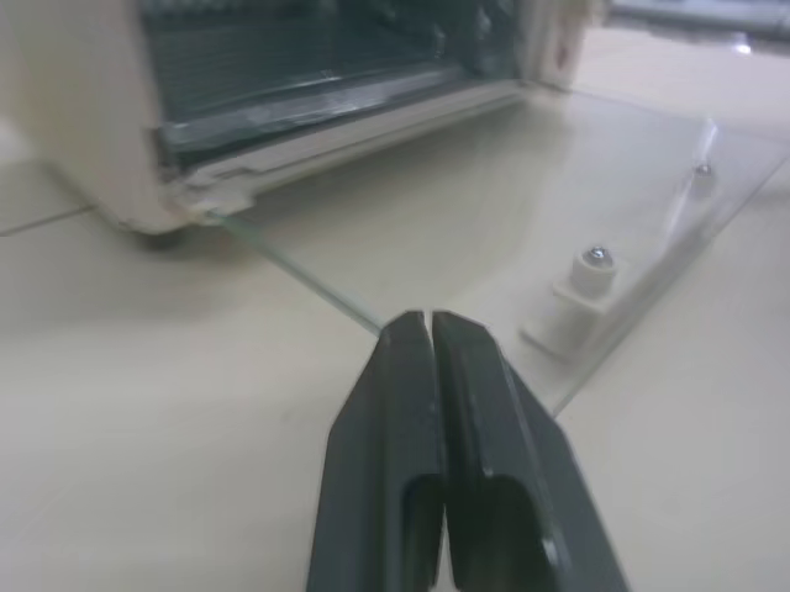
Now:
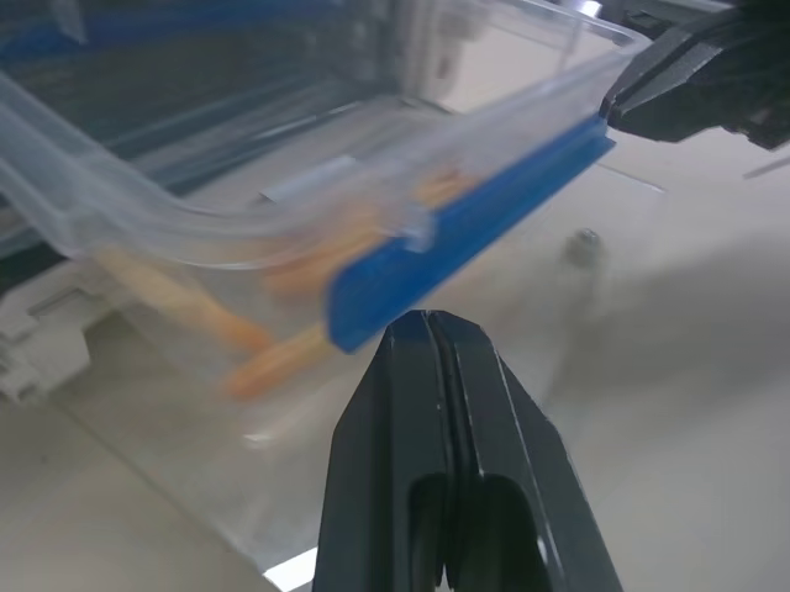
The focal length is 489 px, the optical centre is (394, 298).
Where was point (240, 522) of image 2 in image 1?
[356, 351]
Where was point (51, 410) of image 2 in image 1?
[214, 264]
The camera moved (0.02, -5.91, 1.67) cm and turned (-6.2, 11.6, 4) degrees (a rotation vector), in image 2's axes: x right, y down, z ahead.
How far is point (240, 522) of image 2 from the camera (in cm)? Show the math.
Match in image 1: (356, 351)
Lens distortion: small
Corrected for the turn = (356, 351) rotated by (6.2, -11.6, -4) degrees = (256, 305)
Shift in y = 305 - 522 = -217 px
Pixels from centre = 305 - 298 = 7 px
Depth = (focal length · move down - pixels from centre · move ahead) / shift = (489 · (-5.91) - 7 · 1.67) / (-217) = (-2889.99 - 11.69) / (-217) = -2901.68 / (-217) = 13.4 cm
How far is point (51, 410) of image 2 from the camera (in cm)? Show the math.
Match in image 1: (214, 264)
Lens distortion: small
Corrected for the turn = (214, 264) rotated by (6.2, -11.6, -4) degrees = (83, 222)
Shift in y = 222 - 410 = -188 px
Pixels from centre = 222 - 298 = -76 px
Depth = (focal length · move down - pixels from centre · move ahead) / shift = (489 · (-5.91) - (-76) · 1.67) / (-188) = (-2889.99 - (-126.92)) / (-188) = -2763.07 / (-188) = 14.7 cm
